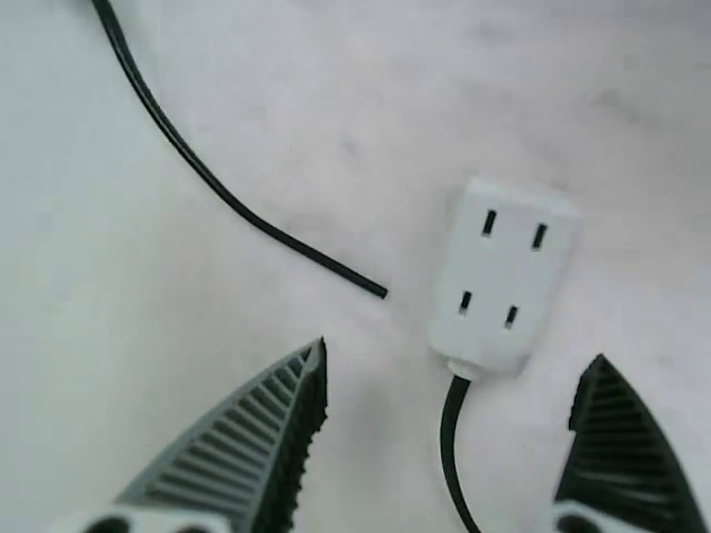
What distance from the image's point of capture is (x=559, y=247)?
122 mm

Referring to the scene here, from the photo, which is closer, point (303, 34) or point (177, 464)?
point (177, 464)

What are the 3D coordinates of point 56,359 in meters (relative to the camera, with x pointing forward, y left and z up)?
(0.206, 0.122, -0.037)

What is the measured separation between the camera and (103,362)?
7.83 inches

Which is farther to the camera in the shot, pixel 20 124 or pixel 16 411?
pixel 16 411

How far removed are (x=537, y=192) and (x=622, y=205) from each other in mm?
22

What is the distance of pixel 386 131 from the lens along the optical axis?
5.66 inches

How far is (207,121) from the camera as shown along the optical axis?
0.519 feet

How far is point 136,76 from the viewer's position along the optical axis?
0.526 feet

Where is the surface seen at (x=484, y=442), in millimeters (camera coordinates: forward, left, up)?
(163, -42, -56)

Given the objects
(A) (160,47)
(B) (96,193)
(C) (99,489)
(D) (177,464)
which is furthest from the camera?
(C) (99,489)

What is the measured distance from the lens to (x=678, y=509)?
8.0cm

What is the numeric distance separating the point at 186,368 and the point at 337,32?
12.8 centimetres

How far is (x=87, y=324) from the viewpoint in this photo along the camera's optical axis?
19.6cm

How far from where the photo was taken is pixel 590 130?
0.130 metres

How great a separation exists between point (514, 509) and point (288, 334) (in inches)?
3.73

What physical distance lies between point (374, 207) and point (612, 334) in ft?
0.252

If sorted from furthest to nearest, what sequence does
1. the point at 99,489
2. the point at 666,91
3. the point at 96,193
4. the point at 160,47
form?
the point at 99,489 → the point at 96,193 → the point at 160,47 → the point at 666,91

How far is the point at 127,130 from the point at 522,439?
163 millimetres

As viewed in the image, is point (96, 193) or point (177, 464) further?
point (96, 193)

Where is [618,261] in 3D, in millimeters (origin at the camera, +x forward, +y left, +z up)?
(137, -72, 2)

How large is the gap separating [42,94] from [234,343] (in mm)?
108

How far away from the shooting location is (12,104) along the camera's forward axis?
0.579 ft
